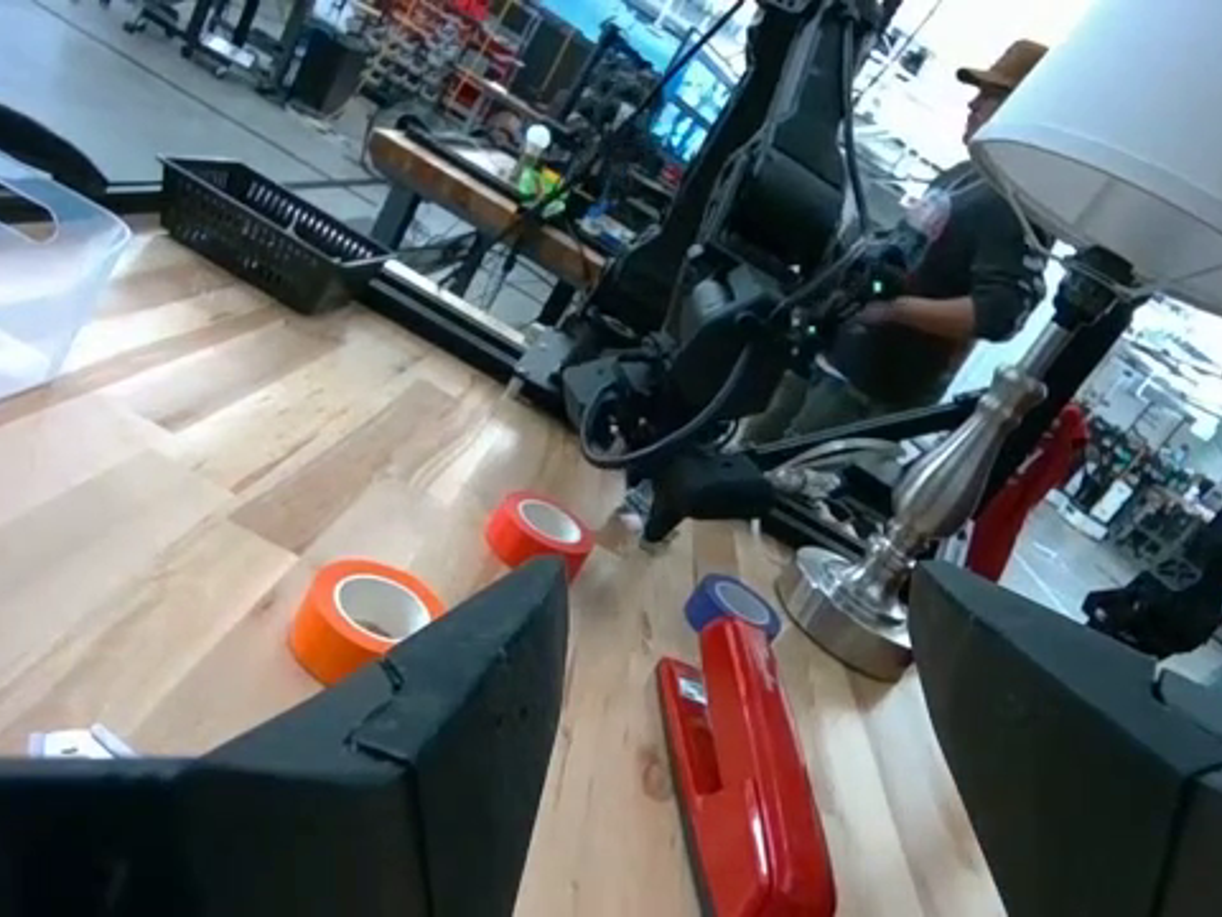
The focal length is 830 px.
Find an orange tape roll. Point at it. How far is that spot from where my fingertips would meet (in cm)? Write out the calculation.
Where the fingertips would meet: at (744, 610), depth ≈ 11.0 cm
Orange tape roll: at (370, 602), depth ≈ 36.4 cm
Ahead = object depth − fingertip depth = 36.4 − 11.0 = 25.4 cm
Right of the fingertips ≈ -14.2 cm
Down from the fingertips ≈ 4.1 cm
Distance = √(ahead² + right² + down²) = √(25.4² + (-14.2)² + 4.1²) = 29.4 cm
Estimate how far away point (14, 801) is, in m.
0.034
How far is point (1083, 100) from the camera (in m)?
0.481
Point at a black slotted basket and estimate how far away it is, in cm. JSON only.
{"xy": [230, 212], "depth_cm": 60.5}
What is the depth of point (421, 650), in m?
0.077
